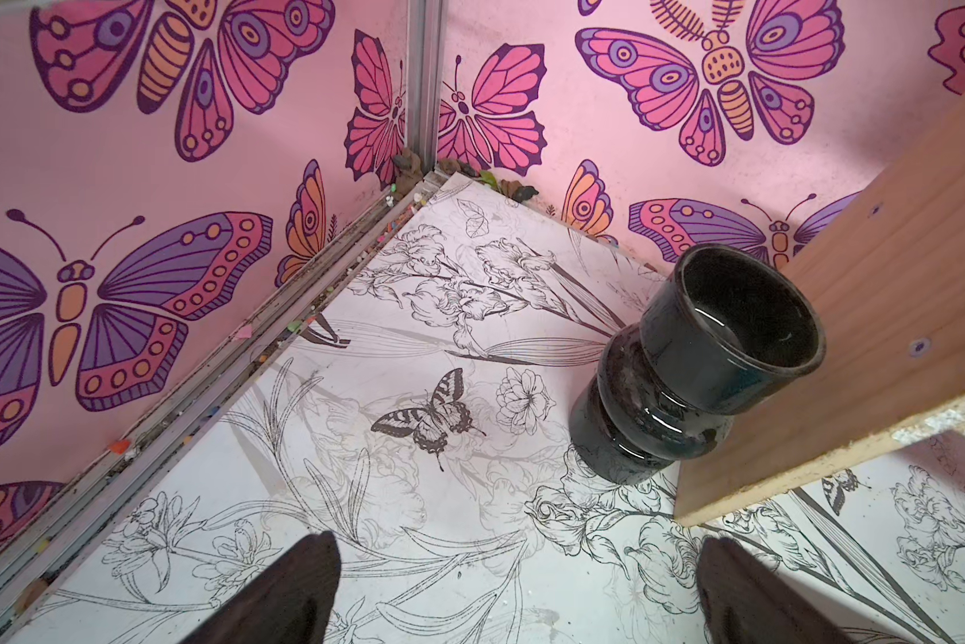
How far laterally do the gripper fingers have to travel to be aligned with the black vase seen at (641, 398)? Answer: Right by 8.2cm
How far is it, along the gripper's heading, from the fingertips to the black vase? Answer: About 15.1cm
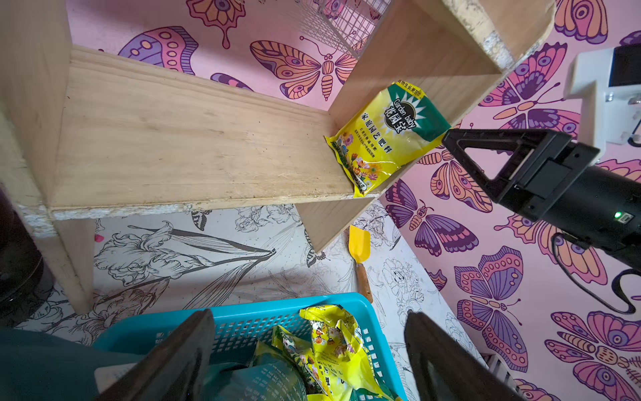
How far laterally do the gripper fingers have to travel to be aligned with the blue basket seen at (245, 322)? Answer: Left by 7.8cm
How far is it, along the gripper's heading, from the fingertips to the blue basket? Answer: About 11.7cm
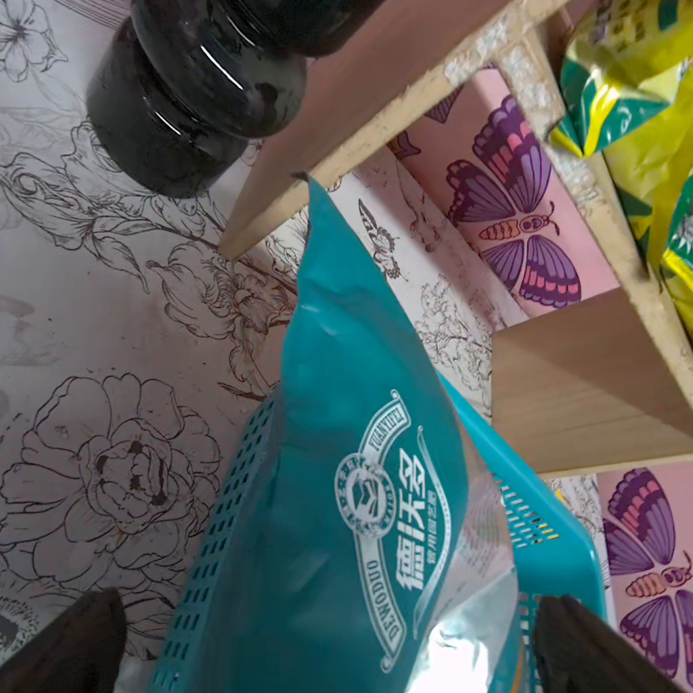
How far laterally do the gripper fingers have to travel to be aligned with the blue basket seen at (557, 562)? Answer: Right by 17.9cm
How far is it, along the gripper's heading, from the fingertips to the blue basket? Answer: About 19.2cm
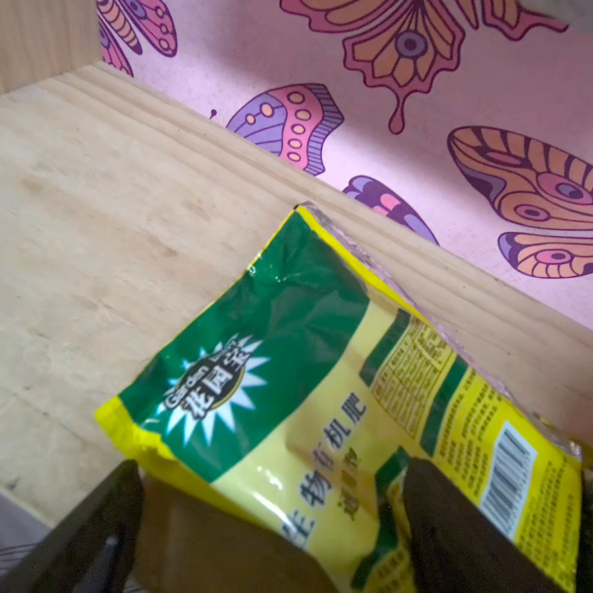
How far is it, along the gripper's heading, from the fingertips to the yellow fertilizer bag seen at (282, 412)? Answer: About 0.6cm
